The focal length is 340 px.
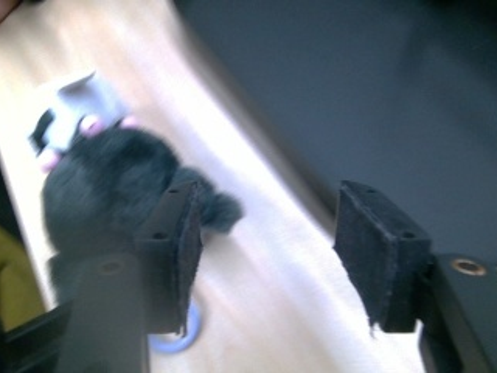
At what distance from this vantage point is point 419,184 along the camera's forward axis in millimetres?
171

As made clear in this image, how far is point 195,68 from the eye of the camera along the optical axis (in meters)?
0.225

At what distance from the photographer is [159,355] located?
157 millimetres

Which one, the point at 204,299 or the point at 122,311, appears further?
the point at 204,299

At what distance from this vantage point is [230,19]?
23.7 centimetres

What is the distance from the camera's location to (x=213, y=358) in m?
0.153

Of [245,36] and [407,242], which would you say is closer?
[407,242]

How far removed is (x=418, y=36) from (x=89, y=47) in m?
0.227

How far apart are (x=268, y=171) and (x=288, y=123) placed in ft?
0.106

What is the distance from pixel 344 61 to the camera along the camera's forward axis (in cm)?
20.8

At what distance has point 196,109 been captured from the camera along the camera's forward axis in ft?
0.691

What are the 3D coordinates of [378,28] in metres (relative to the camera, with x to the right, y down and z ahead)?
(0.082, -0.100, 0.214)

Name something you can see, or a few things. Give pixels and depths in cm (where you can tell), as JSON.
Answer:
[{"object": "pale blue ring", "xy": [187, 336]}, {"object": "black matte tray", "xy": [410, 101], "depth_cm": 19.0}, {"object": "blurred black furry toy", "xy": [107, 193], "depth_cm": 14.2}, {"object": "light wooden table", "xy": [264, 265], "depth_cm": 16.7}]

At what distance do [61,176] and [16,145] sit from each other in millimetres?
108

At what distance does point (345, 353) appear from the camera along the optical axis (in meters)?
0.147

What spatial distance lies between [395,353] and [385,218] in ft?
0.321

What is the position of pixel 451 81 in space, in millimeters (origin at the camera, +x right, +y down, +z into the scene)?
(114, -59, 191)

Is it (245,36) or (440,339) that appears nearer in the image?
(440,339)
